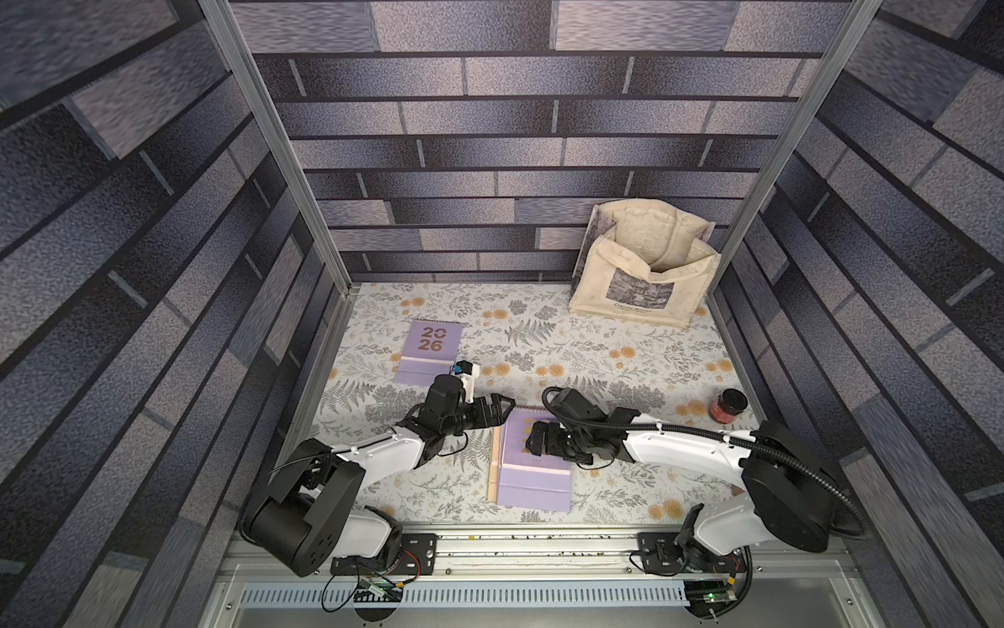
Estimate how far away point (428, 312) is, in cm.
116.1
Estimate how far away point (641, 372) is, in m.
1.03
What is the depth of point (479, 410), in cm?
79.5
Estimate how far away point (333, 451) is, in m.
0.49
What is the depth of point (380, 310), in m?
1.17
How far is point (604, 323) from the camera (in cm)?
113.6
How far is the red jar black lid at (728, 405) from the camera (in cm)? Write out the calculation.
Opposite edges: (713, 419), (742, 391)
True size ≈ 9.4 cm
Size in the image = √((742 - 713)² + (419 - 391)²) = 40 px
Focal length ≈ 380 px
Distance from the camera = focal length · true size / size in the image = 380 · 9.4 / 40 = 89.3 cm
